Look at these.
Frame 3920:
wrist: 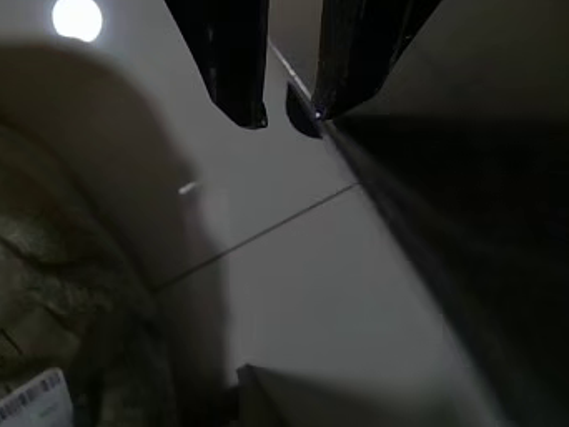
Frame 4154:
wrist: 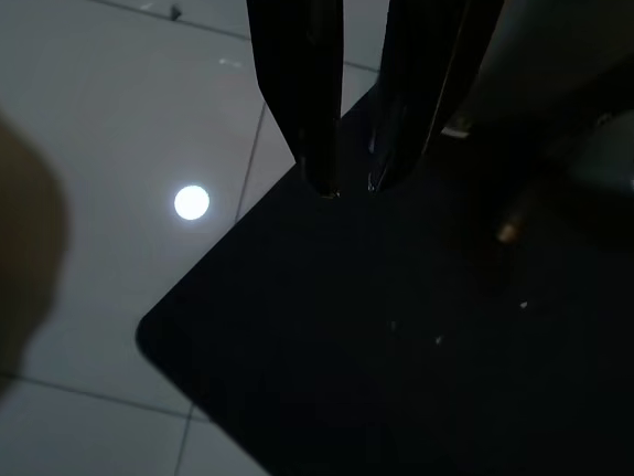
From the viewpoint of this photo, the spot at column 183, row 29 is 61.6 cm away.
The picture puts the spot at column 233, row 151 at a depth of 63.1 cm.
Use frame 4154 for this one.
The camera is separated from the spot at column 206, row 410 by 59.6 cm.
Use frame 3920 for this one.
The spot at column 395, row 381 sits 91.5 cm from the camera.
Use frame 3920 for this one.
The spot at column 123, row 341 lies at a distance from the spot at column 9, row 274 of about 11.7 cm.
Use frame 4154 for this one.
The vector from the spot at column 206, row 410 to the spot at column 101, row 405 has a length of 15.6 cm.
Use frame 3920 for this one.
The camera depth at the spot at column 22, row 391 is 42.4 cm.
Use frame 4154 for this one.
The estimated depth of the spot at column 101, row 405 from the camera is 61.7 cm.
